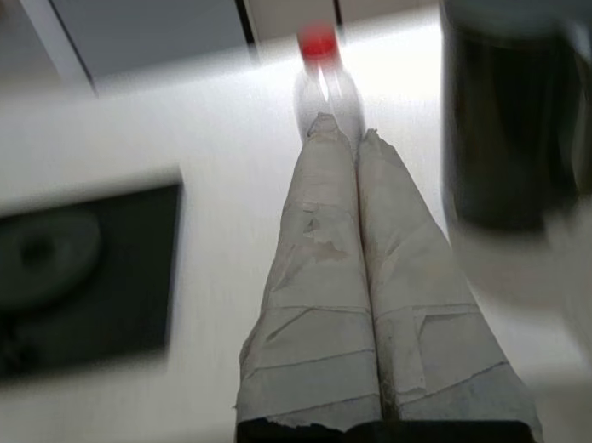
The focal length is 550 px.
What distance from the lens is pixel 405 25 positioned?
2.665ft

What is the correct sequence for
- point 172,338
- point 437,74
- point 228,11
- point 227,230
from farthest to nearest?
point 228,11, point 437,74, point 227,230, point 172,338

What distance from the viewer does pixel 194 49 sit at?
200.5cm

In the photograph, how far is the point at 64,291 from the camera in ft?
1.843

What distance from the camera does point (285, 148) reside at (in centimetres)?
66.6

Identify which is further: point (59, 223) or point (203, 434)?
point (59, 223)

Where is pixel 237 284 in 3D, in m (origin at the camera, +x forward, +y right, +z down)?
(0.542, -0.058, 0.061)

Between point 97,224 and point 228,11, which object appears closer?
point 97,224

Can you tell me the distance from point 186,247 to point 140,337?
11.0 cm

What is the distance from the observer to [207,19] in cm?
192.0

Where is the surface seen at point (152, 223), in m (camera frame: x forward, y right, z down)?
(0.615, -0.162, 0.001)

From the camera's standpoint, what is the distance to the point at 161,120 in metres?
0.754

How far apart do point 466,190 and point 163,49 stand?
1.752 meters

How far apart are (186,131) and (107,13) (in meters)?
1.403

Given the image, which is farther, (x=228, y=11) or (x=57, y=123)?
(x=228, y=11)

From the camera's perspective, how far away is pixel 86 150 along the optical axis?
0.738m

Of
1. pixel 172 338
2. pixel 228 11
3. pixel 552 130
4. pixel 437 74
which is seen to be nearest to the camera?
pixel 552 130

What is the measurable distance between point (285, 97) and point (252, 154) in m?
0.118

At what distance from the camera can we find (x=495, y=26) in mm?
366

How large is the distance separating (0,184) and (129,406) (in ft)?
1.309

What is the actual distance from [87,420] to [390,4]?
1.936 m

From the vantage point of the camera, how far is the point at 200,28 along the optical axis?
1941mm

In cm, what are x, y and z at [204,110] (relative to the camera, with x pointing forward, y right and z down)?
(75.3, -12.7, -15.6)
